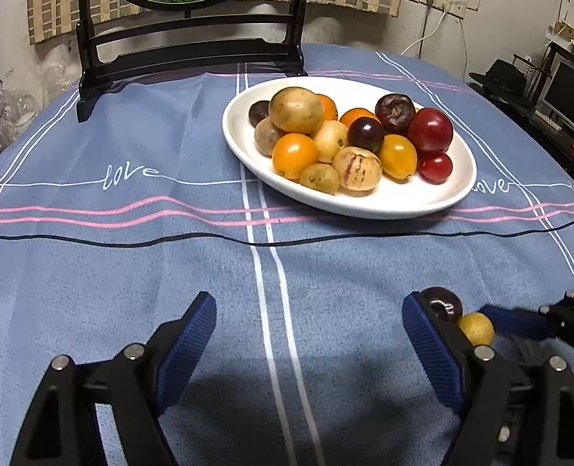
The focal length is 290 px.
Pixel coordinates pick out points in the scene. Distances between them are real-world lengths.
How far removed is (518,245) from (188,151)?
333 mm

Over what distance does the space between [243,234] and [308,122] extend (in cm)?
10.0

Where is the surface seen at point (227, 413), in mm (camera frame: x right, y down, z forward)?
(-31, 92, 121)

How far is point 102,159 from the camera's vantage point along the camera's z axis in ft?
0.795

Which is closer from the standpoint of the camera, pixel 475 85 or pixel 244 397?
pixel 244 397

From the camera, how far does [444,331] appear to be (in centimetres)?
8.2

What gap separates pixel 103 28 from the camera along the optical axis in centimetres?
70.4

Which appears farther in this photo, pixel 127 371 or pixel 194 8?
pixel 194 8

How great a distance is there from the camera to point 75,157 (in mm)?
246

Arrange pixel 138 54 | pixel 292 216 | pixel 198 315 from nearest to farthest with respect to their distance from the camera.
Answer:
pixel 198 315 → pixel 292 216 → pixel 138 54

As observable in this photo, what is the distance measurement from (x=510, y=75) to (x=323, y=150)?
4.008ft

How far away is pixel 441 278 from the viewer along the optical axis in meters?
0.183

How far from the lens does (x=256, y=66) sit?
1.462ft

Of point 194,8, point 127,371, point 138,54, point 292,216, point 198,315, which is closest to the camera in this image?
point 127,371

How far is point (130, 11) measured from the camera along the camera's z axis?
625mm

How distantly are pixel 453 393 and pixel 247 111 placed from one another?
0.948 ft

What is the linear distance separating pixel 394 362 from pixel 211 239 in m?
0.134

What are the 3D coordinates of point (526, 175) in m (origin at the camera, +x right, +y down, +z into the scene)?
(0.317, -0.072, 0.273)

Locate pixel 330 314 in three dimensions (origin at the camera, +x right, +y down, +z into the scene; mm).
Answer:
(25, 48, 162)

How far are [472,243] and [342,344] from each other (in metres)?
0.143

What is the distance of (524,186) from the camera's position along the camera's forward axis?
25.6 centimetres

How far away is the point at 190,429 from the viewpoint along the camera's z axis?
4.44 inches

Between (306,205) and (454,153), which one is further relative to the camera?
(454,153)
